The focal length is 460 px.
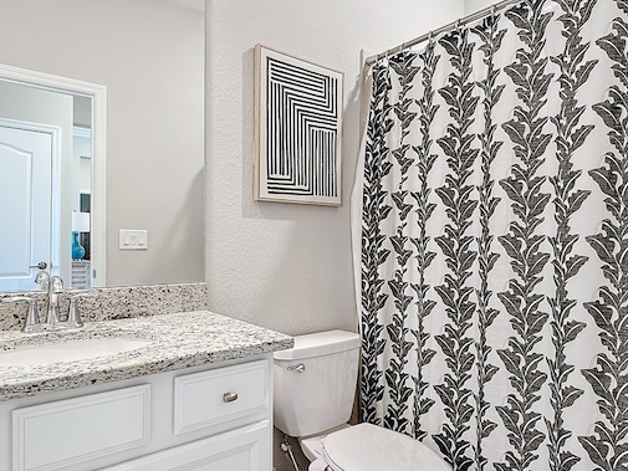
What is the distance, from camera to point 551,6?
143 cm

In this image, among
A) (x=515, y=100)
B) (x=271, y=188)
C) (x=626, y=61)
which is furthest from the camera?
(x=271, y=188)

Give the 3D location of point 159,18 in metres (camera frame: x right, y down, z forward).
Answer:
(-0.53, -0.75, 1.58)

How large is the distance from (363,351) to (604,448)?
0.97 metres

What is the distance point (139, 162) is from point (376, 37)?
130cm

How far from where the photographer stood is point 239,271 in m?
1.75

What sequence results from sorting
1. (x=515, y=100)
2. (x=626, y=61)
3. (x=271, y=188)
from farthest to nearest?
(x=271, y=188)
(x=515, y=100)
(x=626, y=61)

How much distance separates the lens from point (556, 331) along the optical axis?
141 centimetres

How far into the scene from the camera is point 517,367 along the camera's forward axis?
4.93 ft

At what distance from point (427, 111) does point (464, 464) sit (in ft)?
4.35

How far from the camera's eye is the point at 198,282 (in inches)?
64.7

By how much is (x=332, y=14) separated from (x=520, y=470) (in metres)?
1.92

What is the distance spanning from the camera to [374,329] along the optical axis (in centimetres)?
202

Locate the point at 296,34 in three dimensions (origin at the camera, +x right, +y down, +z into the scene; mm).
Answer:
(-73, -838, 1910)

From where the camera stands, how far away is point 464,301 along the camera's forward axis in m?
1.66

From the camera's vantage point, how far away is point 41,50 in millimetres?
1373

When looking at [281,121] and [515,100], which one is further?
[281,121]

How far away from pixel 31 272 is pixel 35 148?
372 millimetres

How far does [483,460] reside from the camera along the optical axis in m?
1.61

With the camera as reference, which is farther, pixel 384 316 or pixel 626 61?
pixel 384 316

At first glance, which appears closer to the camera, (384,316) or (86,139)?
(86,139)

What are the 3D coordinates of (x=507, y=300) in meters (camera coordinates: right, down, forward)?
(0.64, 0.21, 1.53)

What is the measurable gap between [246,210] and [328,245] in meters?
0.45
